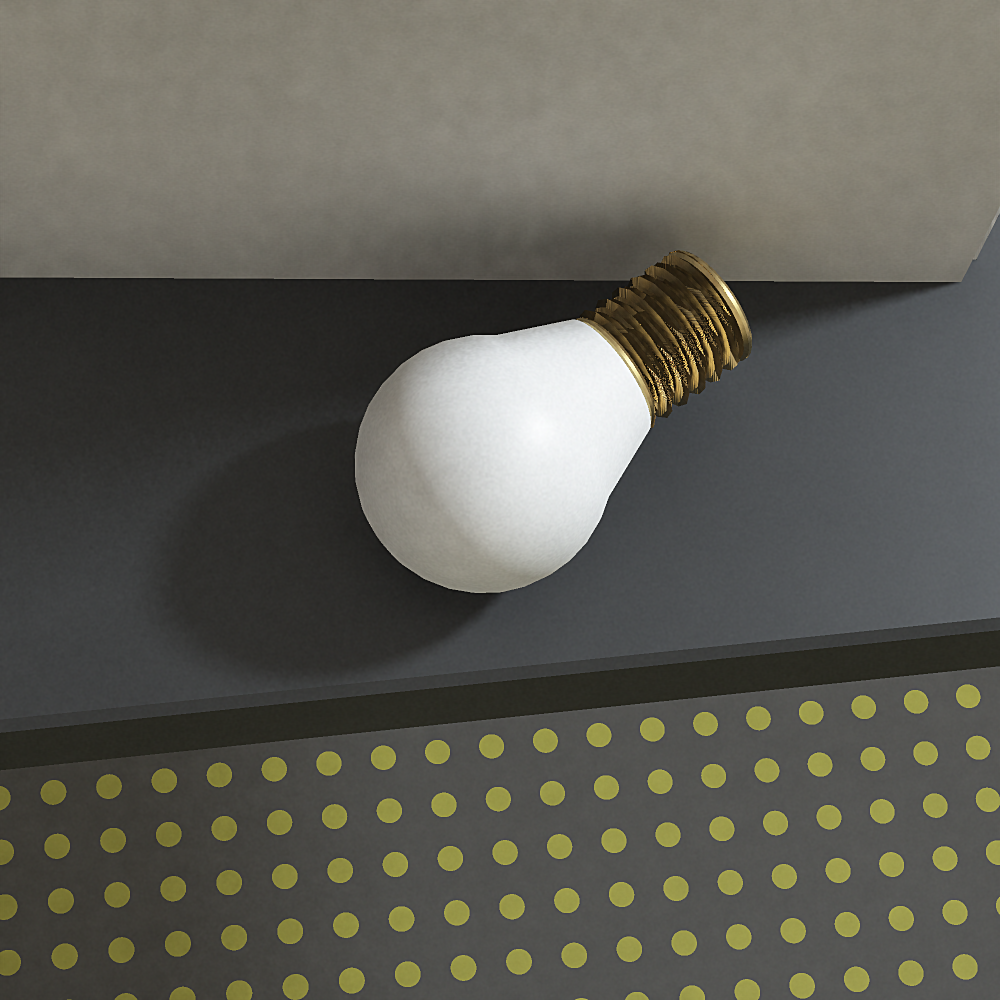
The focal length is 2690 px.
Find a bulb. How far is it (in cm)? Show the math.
Location: (536, 426)
Edge pixels: (466, 336), (622, 472)
Apparent span = sqrt((622 - 466)^2 + (472 - 336)^2) = 207 px
Actual span: about 3.8 cm
Distance = focal length * actual span / apparent span = 2690 * 3.8 / 207 = 49.4 cm
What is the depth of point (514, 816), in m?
1.395
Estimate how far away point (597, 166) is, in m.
0.499
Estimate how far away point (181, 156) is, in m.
0.491
